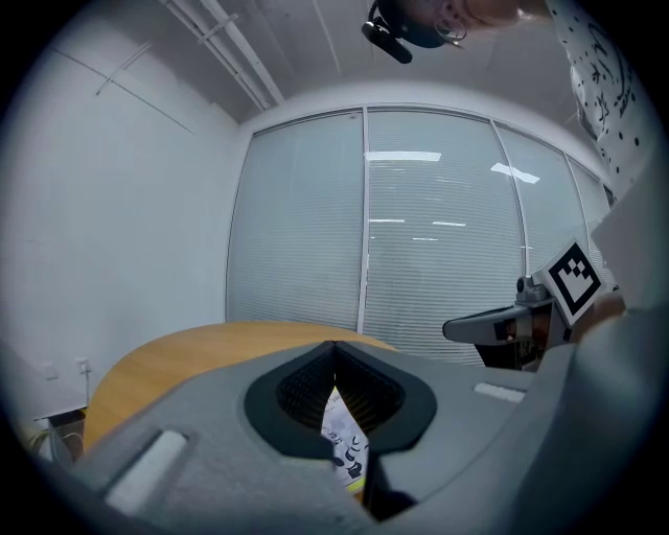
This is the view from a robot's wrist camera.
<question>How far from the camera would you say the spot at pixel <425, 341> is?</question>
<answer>Roughly 791 millimeters.</answer>
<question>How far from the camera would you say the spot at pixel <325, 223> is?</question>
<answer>Roughly 1000 millimeters.</answer>
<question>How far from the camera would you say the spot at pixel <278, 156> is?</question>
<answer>Roughly 1154 millimeters.</answer>
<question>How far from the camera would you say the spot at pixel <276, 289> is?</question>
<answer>Roughly 1042 millimeters.</answer>
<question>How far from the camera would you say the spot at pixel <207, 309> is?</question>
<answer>Roughly 1050 millimeters.</answer>
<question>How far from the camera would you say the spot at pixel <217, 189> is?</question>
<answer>Roughly 1185 millimeters.</answer>
